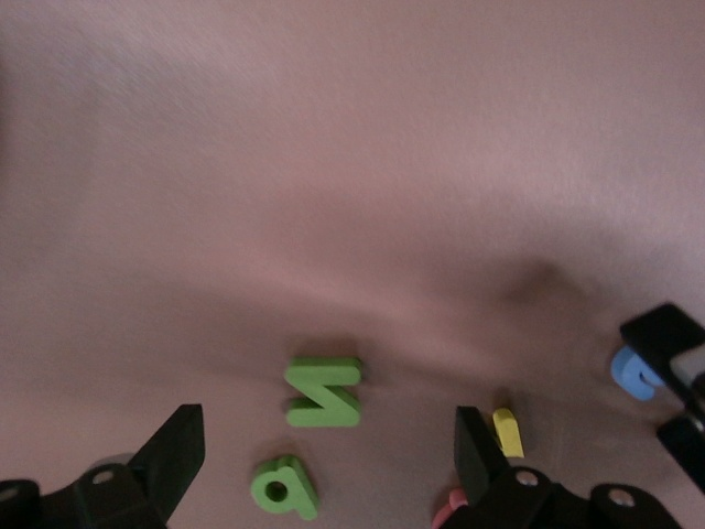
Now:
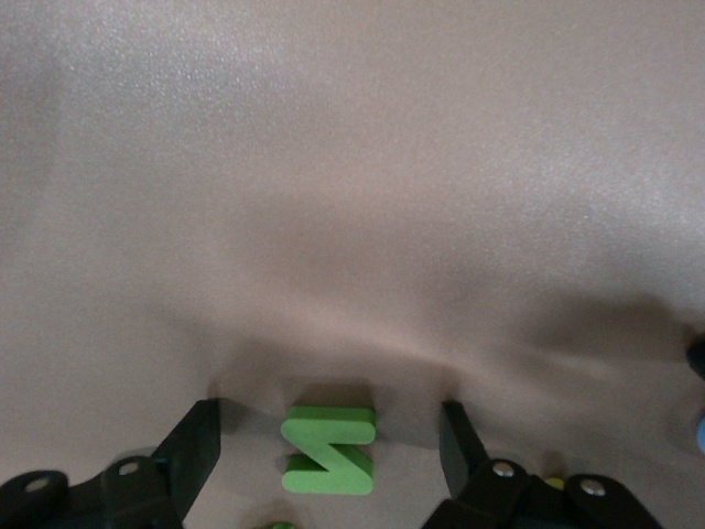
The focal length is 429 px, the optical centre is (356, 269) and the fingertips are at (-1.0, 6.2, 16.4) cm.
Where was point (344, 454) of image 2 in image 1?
[336, 394]
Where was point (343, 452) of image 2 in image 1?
[335, 392]
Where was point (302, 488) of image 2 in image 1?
[303, 423]
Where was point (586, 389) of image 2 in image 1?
[526, 337]
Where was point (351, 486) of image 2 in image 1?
[342, 420]
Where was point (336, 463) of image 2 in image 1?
[330, 401]
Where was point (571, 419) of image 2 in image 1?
[515, 360]
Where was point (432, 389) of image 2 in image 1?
[405, 341]
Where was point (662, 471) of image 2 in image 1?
[586, 399]
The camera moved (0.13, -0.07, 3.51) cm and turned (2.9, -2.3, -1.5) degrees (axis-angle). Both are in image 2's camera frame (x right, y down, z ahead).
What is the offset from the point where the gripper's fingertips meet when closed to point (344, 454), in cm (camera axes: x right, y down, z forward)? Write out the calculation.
Same point in image 1: (336, 394)
Lens distortion: small
With the camera's turn undone = (336, 394) rotated by (-2.9, 2.3, 1.5) degrees = (349, 417)
Disparity in y = 417 - 454 = -37 px
Pixels from centre = 417 - 269 = 148 px
Depth = (focal length * move down - pixels from centre * move ahead) / disparity = (429 * (-0.07) - 148 * 3.51) / (-37) = (-30.03 - 519.48) / (-37) = -549.51 / (-37) = 14.9 cm
Right of the camera = (x - centre x) * depth / focal length = (344 - 356) * 14.9 / 429 = -0.4 cm
Down from the camera = (y - centre y) * depth / focal length = (454 - 269) * 14.9 / 429 = 6.4 cm
From the fingertips = (right, down, depth) - fingertips = (-0.4, 6.4, 14.9) - (-1.0, 6.2, 16.4) = (0.6, 0.2, -1.5) cm
Between the fingers? yes
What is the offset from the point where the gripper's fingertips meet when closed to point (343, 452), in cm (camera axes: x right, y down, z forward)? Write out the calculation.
Same point in image 1: (335, 392)
Lens distortion: small
With the camera's turn undone = (335, 392) rotated by (-2.9, 2.3, 1.5) degrees = (348, 415)
Disparity in y = 415 - 452 = -37 px
Pixels from centre = 415 - 269 = 146 px
Depth = (focal length * move down - pixels from centre * move ahead) / disparity = (429 * (-0.07) - 146 * 3.51) / (-37) = (-30.03 - 512.46) / (-37) = -542.49 / (-37) = 14.7 cm
Right of the camera = (x - centre x) * depth / focal length = (343 - 356) * 14.7 / 429 = -0.4 cm
Down from the camera = (y - centre y) * depth / focal length = (452 - 269) * 14.7 / 429 = 6.3 cm
From the fingertips = (right, down, depth) - fingertips = (-0.4, 6.3, 14.7) - (-1.0, 6.2, 16.4) = (0.6, 0.1, -1.7) cm
Between the fingers? yes
